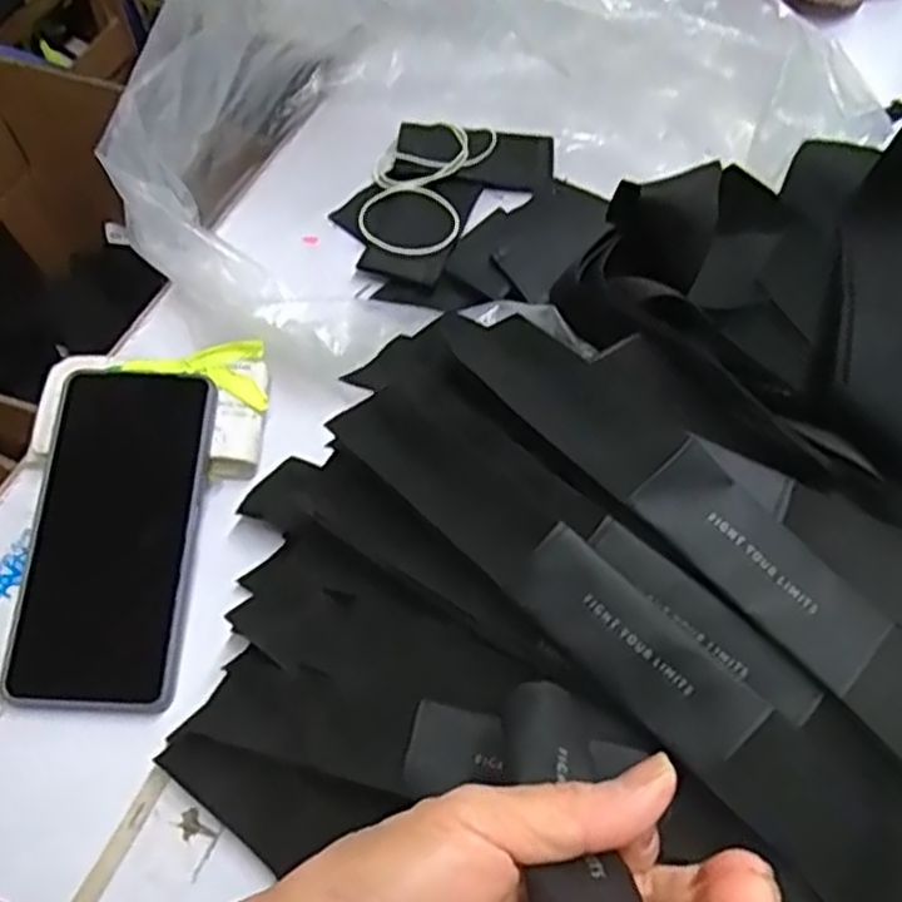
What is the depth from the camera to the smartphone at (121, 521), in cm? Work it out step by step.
Edges: (133, 372), (85, 708)
Actual span across the view ≈ 16.6 cm
Span in pixels = √((133 - 85)² + (708 - 372)²) = 339 px
Focal length ≈ 850 px
Distance from the camera = focal length × actual span / span in pixels = 850 × 16.6 / 339 = 41.6 cm
